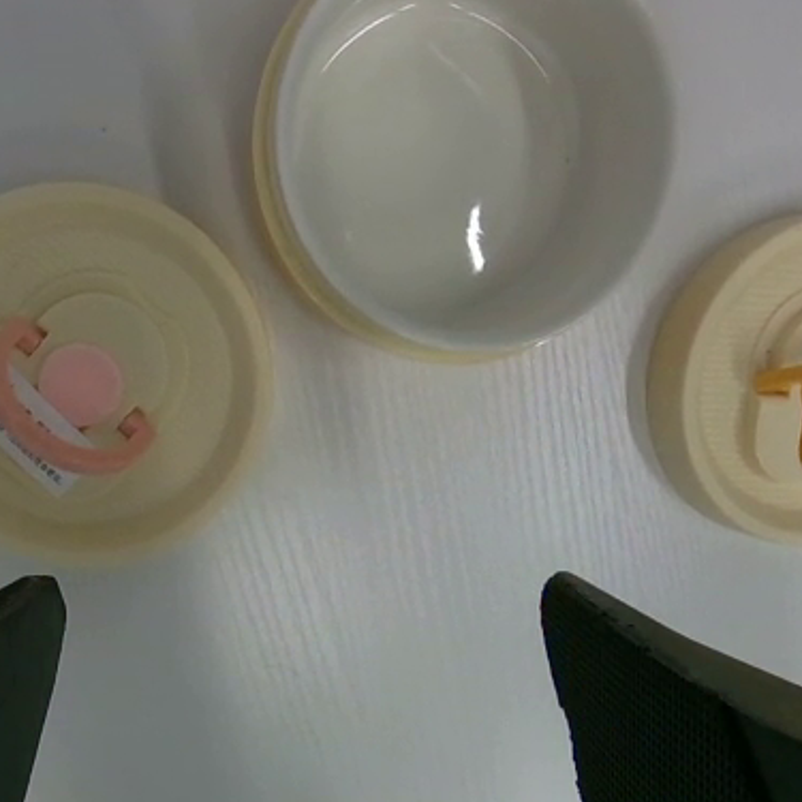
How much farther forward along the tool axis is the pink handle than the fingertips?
Approx. 0.108 meters.
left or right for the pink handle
Left.
